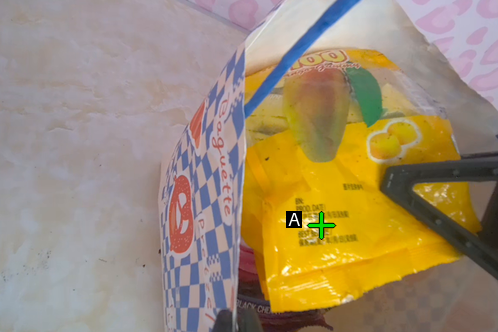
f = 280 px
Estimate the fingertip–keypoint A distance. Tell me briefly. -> Keypoint A is located 78 millimetres from the end effector's fingertips.
